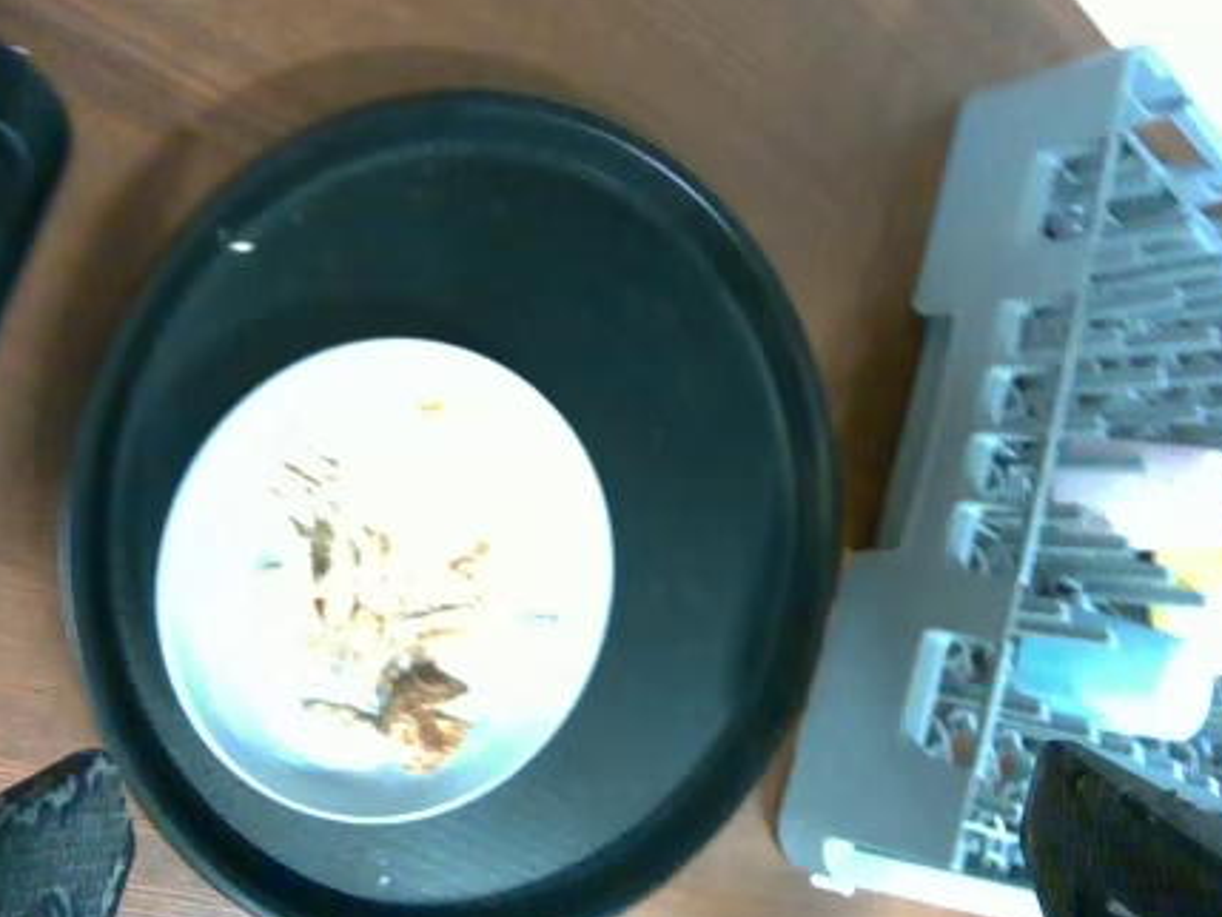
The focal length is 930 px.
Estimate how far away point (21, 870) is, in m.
0.078
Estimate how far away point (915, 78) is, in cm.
56.7
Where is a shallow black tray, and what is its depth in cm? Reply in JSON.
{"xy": [462, 220], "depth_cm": 39.3}
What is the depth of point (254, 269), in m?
0.345
